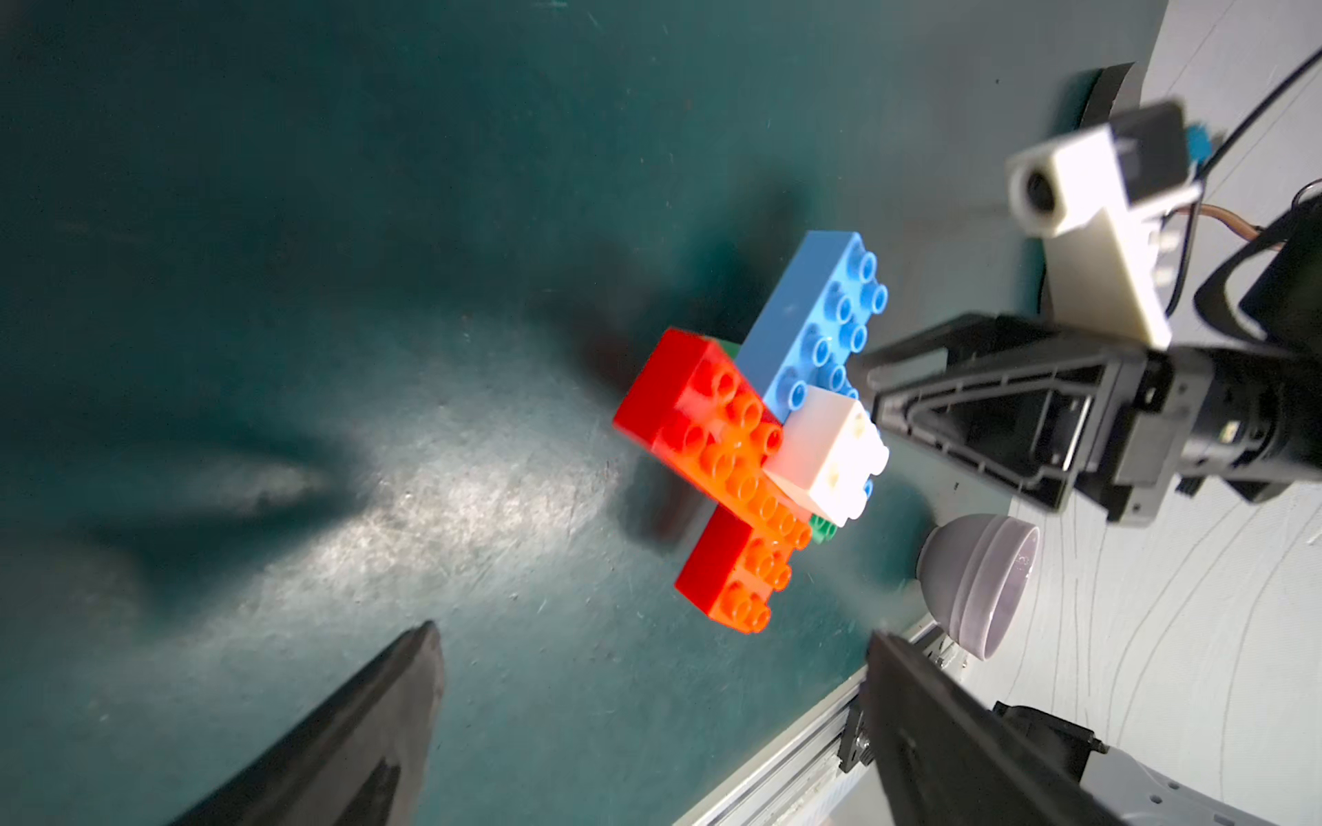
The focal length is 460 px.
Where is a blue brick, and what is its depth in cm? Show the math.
Location: (810, 331)
Edge pixels: (774, 414), (867, 251)
Size in the image = √((867 - 774)² + (414 - 251)²) = 188 px
Actual size ≈ 6.0 cm
Distance from the camera = focal length · actual size / size in the image = 460 · 6.0 / 188 = 14.7 cm
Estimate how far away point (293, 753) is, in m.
0.067
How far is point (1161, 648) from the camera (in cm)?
53.0
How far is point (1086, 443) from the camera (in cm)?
17.1
